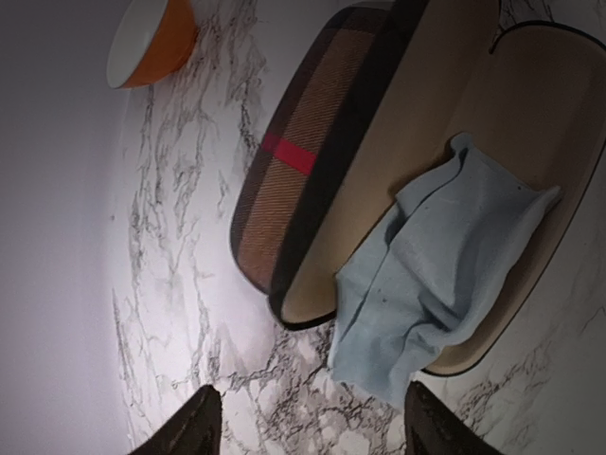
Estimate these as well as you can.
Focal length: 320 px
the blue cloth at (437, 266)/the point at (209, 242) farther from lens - The point at (209, 242).
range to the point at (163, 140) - 27.6 cm.
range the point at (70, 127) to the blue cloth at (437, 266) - 42.5 cm.
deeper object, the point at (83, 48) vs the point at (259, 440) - The point at (83, 48).
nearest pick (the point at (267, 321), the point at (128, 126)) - The point at (267, 321).
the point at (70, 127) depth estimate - 31.1 cm.
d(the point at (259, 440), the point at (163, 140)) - 27.6 cm.
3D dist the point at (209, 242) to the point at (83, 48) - 33.6 cm.
